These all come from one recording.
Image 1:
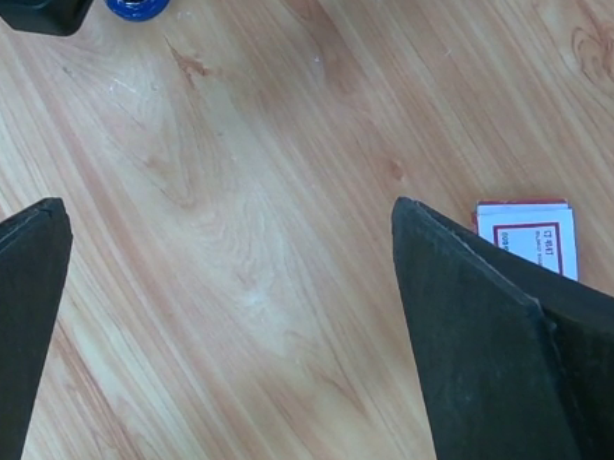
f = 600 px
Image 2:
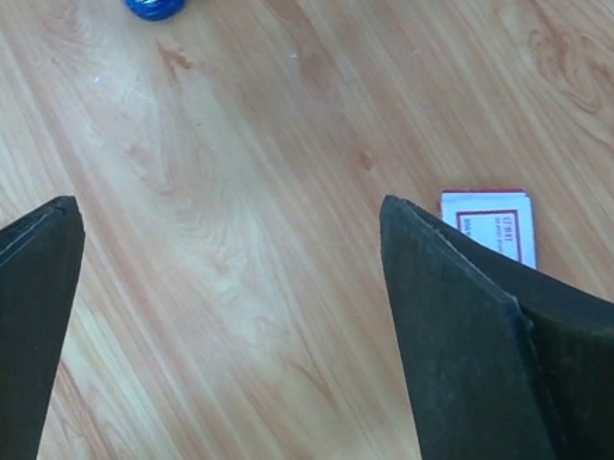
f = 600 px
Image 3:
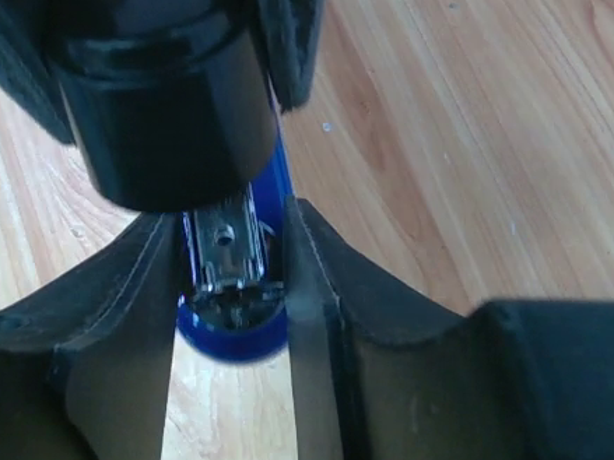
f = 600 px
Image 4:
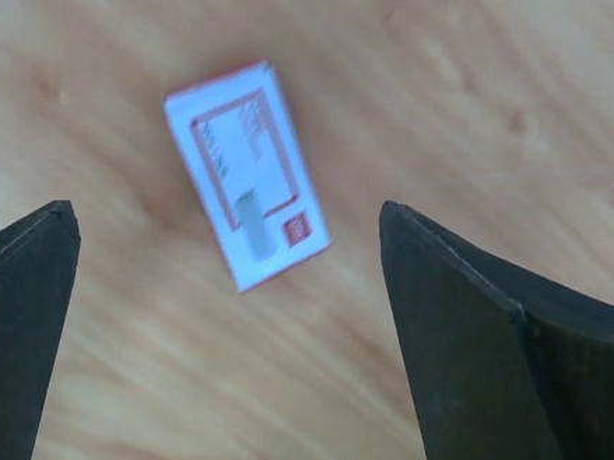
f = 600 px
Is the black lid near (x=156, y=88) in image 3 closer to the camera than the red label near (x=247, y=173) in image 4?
Yes.
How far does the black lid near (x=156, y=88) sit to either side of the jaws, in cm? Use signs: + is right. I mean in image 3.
-0.2
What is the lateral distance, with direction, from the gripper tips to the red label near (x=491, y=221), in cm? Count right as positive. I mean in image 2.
12.3
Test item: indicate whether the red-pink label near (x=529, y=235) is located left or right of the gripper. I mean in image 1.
right
